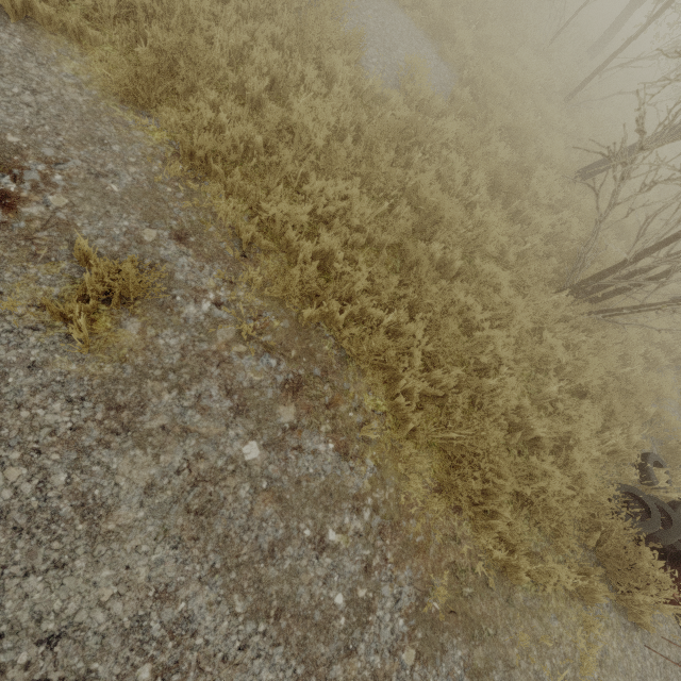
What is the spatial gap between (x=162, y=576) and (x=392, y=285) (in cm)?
326

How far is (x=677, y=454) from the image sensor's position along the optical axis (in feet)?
18.2

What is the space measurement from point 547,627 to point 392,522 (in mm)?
2011

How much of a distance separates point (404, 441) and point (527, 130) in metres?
6.99

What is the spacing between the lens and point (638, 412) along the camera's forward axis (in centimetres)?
557

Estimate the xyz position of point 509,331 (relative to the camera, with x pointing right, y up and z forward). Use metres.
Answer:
(2.22, 0.12, 4.49)

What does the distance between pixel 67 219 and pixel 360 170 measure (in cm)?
312

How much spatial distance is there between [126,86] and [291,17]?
8.80 ft

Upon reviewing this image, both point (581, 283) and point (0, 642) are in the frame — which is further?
point (581, 283)

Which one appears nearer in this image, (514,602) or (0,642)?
(0,642)

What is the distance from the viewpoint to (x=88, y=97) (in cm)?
345

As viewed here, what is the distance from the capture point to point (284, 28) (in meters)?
4.96

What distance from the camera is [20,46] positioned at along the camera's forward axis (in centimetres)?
332

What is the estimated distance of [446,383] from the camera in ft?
12.6

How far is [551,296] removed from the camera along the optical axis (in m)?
5.77

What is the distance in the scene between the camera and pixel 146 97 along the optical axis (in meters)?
3.56

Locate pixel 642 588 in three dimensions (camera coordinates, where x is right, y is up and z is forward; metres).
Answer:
(3.27, -2.69, 3.69)

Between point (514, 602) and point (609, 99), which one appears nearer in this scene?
point (514, 602)

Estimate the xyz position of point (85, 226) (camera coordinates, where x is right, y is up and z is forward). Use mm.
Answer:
(-2248, 1009, 3004)

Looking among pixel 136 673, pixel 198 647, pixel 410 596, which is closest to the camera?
pixel 136 673

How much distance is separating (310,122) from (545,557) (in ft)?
17.7

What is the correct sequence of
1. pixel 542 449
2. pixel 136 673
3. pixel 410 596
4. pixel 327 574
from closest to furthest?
pixel 136 673, pixel 327 574, pixel 410 596, pixel 542 449

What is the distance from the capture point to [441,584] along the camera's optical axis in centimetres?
332
